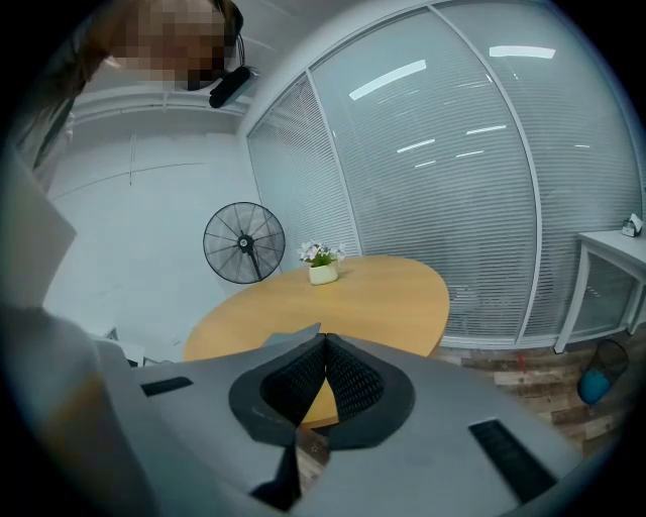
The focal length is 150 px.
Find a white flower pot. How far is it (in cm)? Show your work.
Position in the image: (321, 275)
Endpoints: (310, 276), (337, 271)
Span in the image = √((337 - 310)² + (276 - 271)²) = 27 px
True span ≈ 11.6 cm
Distance = focal length · true span / span in the image = 150 · 11.6 / 27 = 64.4 cm
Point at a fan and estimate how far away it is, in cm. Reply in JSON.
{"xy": [243, 235], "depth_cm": 132.5}
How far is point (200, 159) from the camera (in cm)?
123.2
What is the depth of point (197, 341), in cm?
36.0
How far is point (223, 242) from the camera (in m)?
1.23
